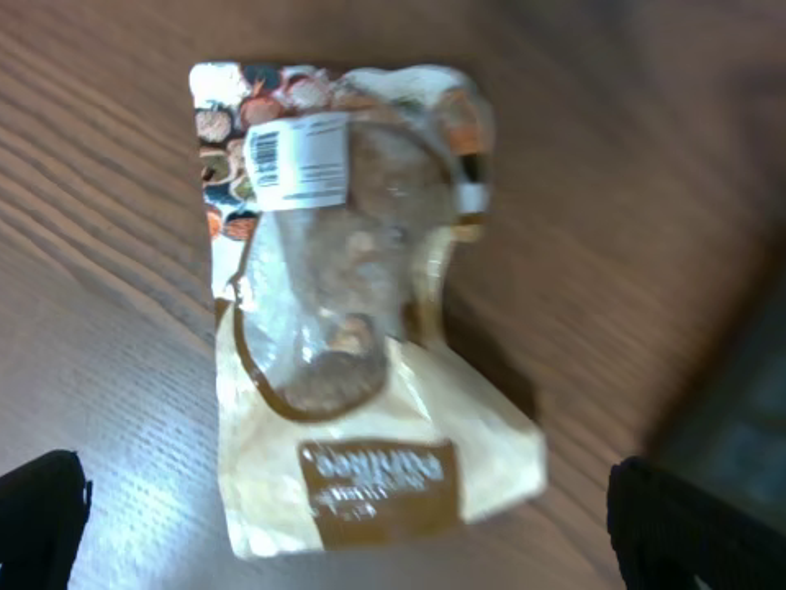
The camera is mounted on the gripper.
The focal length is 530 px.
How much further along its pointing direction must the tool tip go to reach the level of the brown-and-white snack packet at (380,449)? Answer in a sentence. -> Only counting the approach direction, the brown-and-white snack packet at (380,449) is forward of the fingertip plane by 10cm.
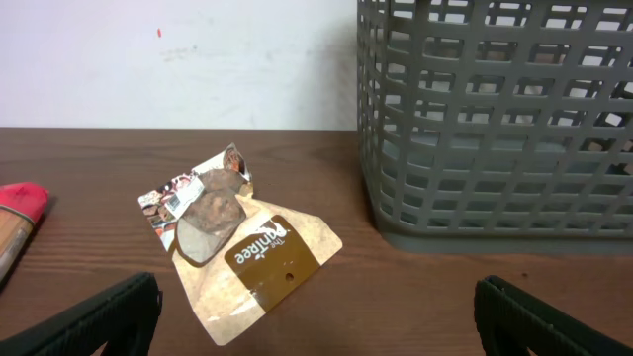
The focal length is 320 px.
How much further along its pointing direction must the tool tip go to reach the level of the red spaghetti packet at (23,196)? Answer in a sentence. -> Only counting the approach direction, the red spaghetti packet at (23,196) is forward of the fingertip plane by 23cm.
